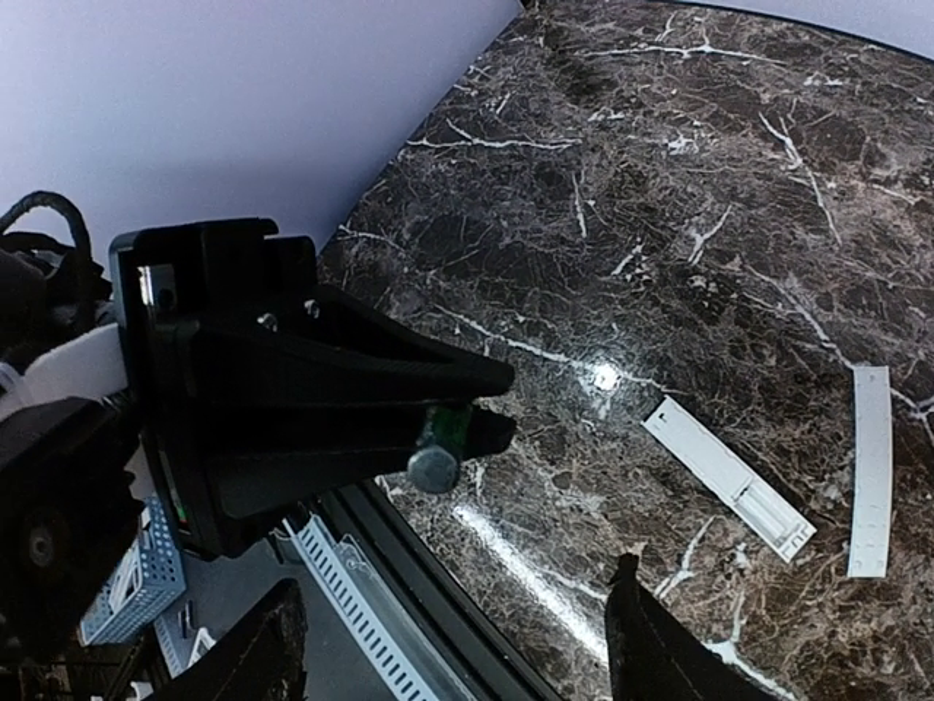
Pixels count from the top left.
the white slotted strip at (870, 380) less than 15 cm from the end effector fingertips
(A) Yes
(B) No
(B)
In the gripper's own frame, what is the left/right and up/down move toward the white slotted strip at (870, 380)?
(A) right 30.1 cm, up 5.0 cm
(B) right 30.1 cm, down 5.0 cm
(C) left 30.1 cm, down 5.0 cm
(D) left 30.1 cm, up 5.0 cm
(B)
